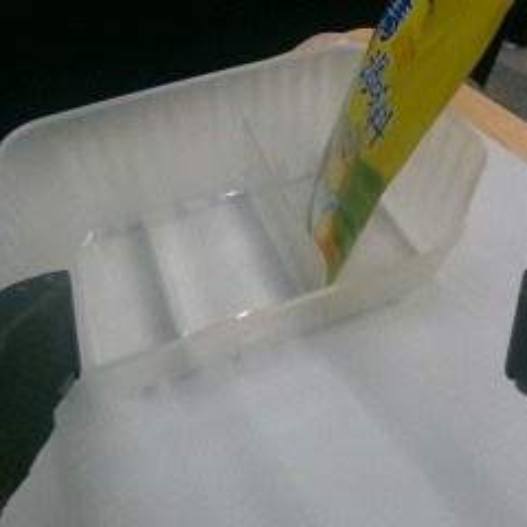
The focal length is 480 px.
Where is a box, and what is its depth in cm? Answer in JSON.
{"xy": [157, 181], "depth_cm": 32.4}
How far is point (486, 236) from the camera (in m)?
0.311
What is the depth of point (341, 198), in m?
0.227
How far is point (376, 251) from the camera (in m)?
0.312
